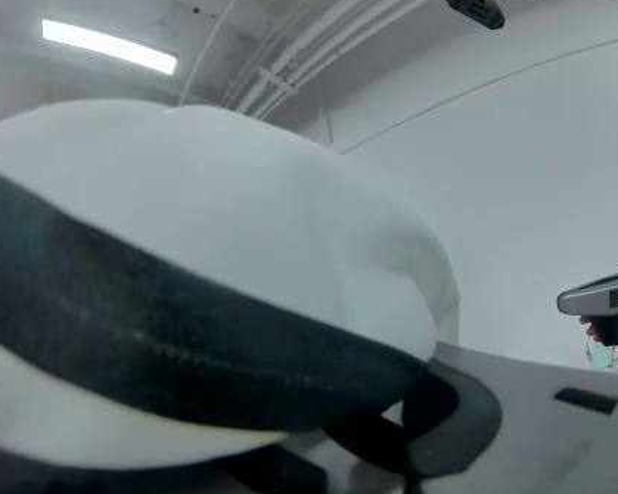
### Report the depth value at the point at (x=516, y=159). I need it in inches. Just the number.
28.8

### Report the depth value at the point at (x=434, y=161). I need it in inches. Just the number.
42.1

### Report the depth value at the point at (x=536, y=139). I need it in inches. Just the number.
25.4

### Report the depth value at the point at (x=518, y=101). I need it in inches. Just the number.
26.8

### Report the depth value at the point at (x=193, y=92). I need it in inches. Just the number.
93.0

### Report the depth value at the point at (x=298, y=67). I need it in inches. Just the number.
54.7

